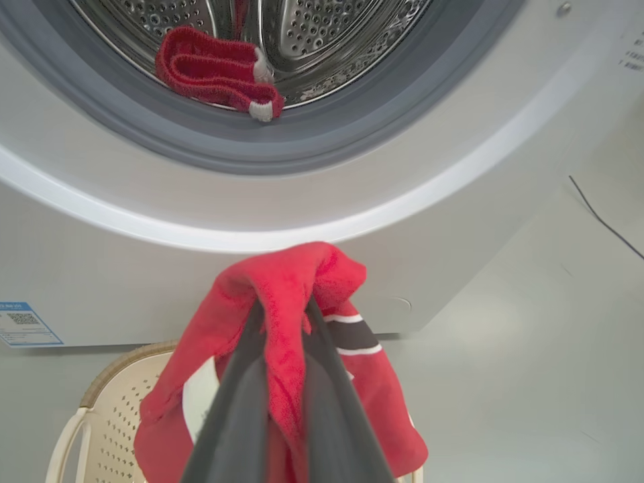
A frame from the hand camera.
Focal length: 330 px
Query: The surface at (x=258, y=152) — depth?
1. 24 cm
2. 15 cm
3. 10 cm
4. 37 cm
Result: 1
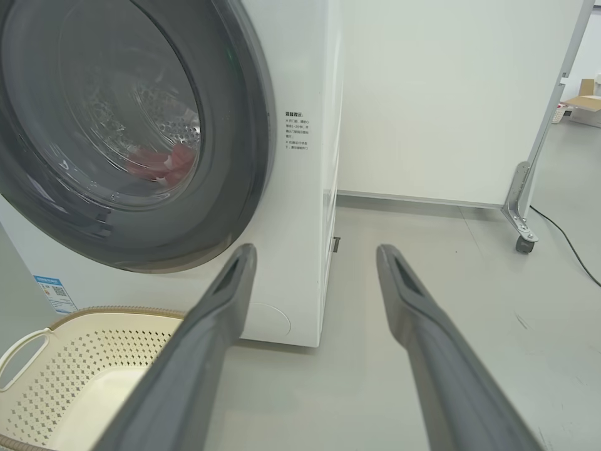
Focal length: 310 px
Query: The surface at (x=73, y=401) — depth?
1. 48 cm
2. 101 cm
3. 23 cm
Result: 1
